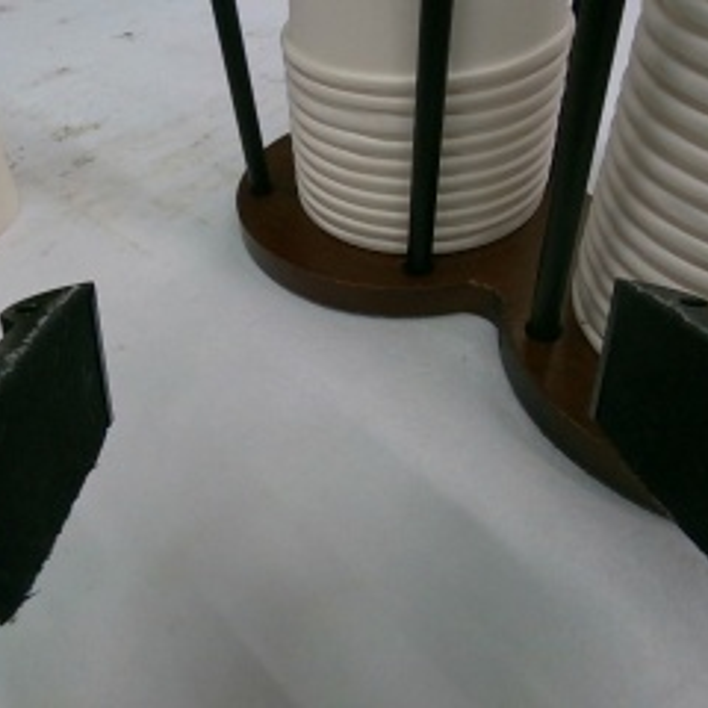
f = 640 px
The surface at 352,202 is 2.5 cm above the work surface.
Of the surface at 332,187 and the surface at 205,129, the surface at 332,187 is higher.
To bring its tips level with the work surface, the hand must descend 3.6 cm.
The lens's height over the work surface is 12.1 cm.
